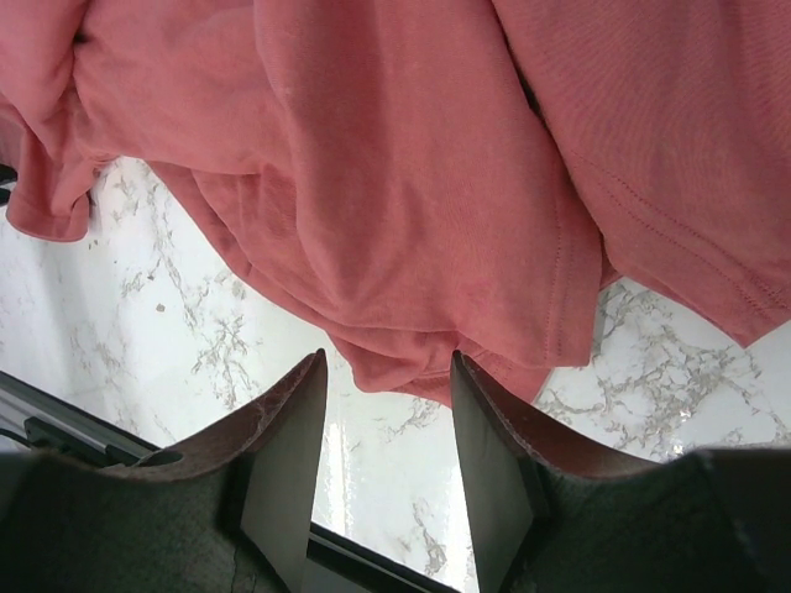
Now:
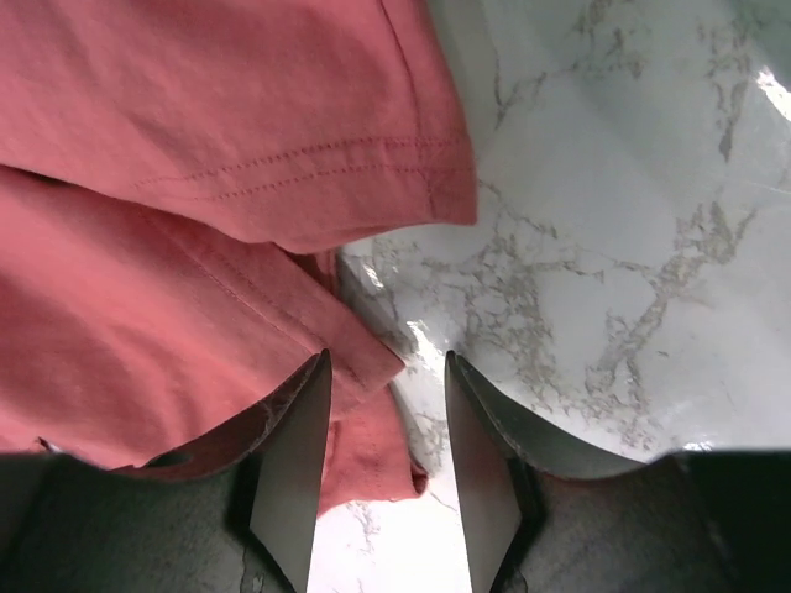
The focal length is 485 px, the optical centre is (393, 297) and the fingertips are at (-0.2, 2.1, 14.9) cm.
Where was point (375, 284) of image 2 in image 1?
[615, 310]
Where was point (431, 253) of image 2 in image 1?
[676, 327]
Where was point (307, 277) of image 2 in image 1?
[599, 279]
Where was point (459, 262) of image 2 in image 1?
[686, 343]
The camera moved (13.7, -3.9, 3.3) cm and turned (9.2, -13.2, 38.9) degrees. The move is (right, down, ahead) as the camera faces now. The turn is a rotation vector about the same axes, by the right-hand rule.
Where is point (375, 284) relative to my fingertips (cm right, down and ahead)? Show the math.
In image 1: (615, 310)
Lens distortion: small
With the camera's turn undone = (615, 310) rotated by (-9.2, 13.2, -38.9) degrees = (735, 188)
Disparity in x = 735 - 375 = 360 px
Pixels from centre = 735 - 393 = 342 px
Depth = (focal length × move right - pixels from centre × move ahead) / disparity = (485 × 13.7 - 342 × 3.3) / 360 = (6644.5 - 1128.6) / 360 = 5515.9 / 360 = 15.3 cm
Right of the camera = (x - centre x) × depth / focal length = (375 - 393) × 15.3 / 485 = -0.6 cm
Down from the camera = (y - centre y) × depth / focal length = (284 - 297) × 15.3 / 485 = -0.4 cm
From the fingertips = (right, down, depth) - fingertips = (-0.6, -0.4, 15.3) - (-0.2, 2.1, 14.9) = (-0.4, -2.5, 0.4) cm
Is that point where the fingertips would close? no
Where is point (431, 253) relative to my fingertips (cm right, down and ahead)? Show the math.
In image 1: (676, 327)
Lens distortion: small
With the camera's turn undone = (676, 327) rotated by (-9.2, 13.2, -38.9) degrees = (812, 154)
Disparity in x = 812 - 431 = 381 px
Pixels from centre = 812 - 393 = 419 px
Depth = (focal length × move right - pixels from centre × move ahead) / disparity = (485 × 13.7 - 419 × 3.3) / 381 = (6644.5 - 1382.7) / 381 = 5261.8 / 381 = 13.8 cm
Right of the camera = (x - centre x) × depth / focal length = (431 - 393) × 13.8 / 485 = 1.1 cm
Down from the camera = (y - centre y) × depth / focal length = (253 - 297) × 13.8 / 485 = -1.3 cm
From the fingertips = (right, down, depth) - fingertips = (1.1, -1.3, 13.8) - (-0.2, 2.1, 14.9) = (1.3, -3.4, -1.1) cm
Is that point where the fingertips would close? no
